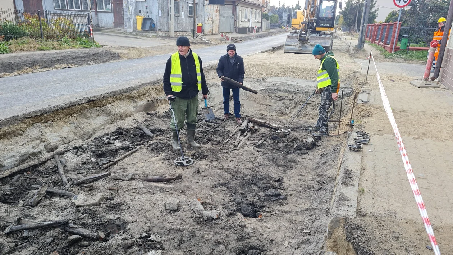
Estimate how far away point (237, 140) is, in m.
6.848
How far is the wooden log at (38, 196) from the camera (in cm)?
430.5
